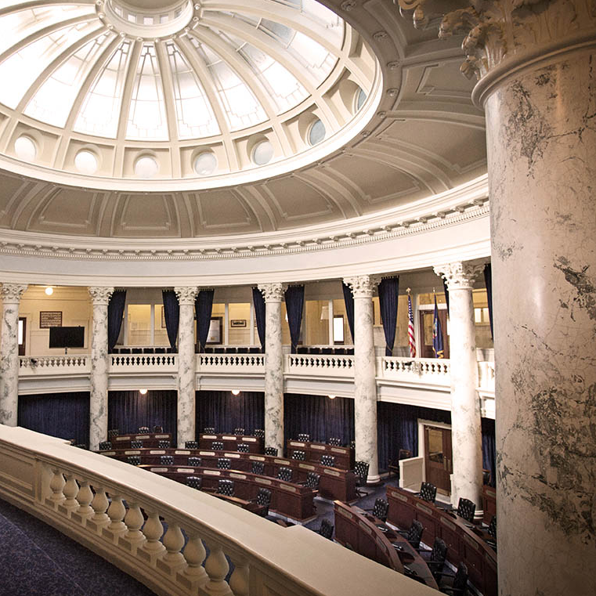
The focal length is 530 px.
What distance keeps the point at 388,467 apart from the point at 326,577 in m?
14.8

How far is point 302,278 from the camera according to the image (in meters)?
16.1

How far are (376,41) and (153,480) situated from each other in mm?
5718

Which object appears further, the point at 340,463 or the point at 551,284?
the point at 340,463

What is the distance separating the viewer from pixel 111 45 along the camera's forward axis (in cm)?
1280

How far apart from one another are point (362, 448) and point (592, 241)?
522 inches

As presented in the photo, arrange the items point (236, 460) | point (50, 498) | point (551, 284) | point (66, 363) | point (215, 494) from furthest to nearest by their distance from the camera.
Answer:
point (66, 363), point (236, 460), point (215, 494), point (50, 498), point (551, 284)

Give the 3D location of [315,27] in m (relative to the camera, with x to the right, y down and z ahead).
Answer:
(0.34, -5.35, 10.46)

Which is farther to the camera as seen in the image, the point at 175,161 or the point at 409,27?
the point at 175,161

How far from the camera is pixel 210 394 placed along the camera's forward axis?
19.4m

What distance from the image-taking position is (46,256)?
650 inches

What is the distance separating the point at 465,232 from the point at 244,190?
20.8 feet

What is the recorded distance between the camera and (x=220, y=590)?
9.55ft

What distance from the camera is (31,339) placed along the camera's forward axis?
2128 centimetres

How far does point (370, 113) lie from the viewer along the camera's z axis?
31.7ft

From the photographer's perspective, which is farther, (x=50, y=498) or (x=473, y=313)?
(x=473, y=313)

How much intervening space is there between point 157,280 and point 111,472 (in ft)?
46.5

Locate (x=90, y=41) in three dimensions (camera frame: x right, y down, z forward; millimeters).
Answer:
(-5086, -6278, 12974)

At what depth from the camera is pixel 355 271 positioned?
49.0 ft

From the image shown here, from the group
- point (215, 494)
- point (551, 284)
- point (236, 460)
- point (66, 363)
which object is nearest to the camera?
point (551, 284)

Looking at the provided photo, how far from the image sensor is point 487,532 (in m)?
9.32

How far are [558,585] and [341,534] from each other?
8663 millimetres

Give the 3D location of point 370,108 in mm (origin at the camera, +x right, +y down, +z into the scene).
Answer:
(1316, -3464, 9665)
